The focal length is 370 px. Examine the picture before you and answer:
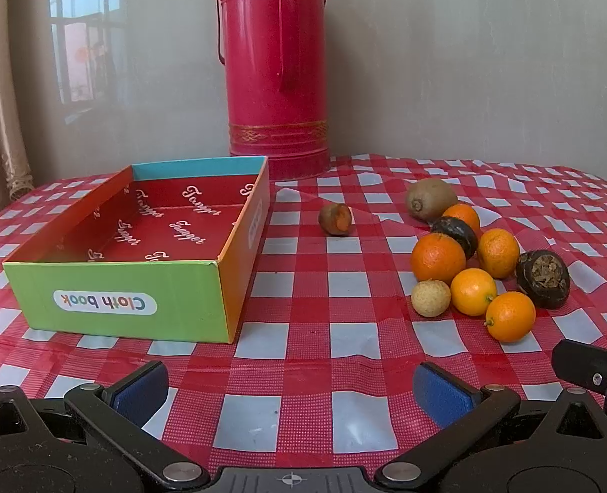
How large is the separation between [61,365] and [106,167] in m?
0.57

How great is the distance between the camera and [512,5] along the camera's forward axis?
1.631 feet

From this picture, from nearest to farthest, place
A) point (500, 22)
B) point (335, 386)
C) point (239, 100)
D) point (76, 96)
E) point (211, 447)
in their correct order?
point (211, 447)
point (335, 386)
point (239, 100)
point (500, 22)
point (76, 96)

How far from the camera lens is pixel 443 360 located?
0.20 m

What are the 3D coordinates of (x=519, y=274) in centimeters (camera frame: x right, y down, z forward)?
(16.2, 1.8, 24.6)

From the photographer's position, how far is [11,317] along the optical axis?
0.23 m

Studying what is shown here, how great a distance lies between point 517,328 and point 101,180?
2.059ft

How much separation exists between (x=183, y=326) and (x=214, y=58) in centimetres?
52.4

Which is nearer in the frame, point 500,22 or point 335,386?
point 335,386

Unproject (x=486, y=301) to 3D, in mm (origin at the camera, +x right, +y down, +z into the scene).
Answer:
(119, 34, 219)

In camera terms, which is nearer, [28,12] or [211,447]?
[211,447]

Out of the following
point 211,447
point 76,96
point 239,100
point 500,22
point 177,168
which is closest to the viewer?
point 211,447

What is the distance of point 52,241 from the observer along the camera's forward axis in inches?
10.14

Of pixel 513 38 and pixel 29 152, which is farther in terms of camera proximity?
pixel 29 152

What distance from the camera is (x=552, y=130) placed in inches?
23.48

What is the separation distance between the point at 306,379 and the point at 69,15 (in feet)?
2.51

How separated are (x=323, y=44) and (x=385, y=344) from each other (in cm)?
43.2

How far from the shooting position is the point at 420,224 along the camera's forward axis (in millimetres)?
374

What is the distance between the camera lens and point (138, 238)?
0.35 meters

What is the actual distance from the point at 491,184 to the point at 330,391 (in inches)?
16.46

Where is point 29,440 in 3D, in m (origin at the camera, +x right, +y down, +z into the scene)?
(-0.058, 0.040, 0.055)

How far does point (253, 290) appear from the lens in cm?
27.2

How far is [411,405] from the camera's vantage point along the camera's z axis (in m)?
0.17
